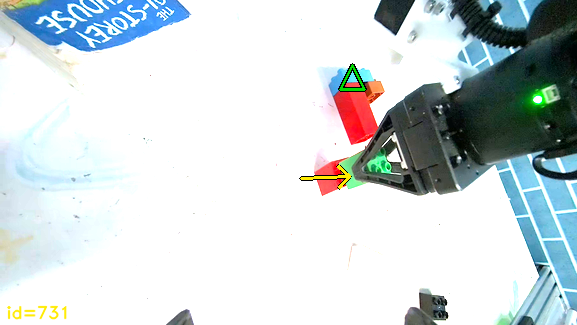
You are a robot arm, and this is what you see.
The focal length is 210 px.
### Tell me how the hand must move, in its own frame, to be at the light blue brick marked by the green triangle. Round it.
8 centimeters to the right, 8 centimeters up and 29 centimeters forward.

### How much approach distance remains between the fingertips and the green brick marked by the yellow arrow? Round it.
Looks like 16 centimeters.

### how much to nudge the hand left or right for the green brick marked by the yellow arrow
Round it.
It comes to 6 centimeters to the right.

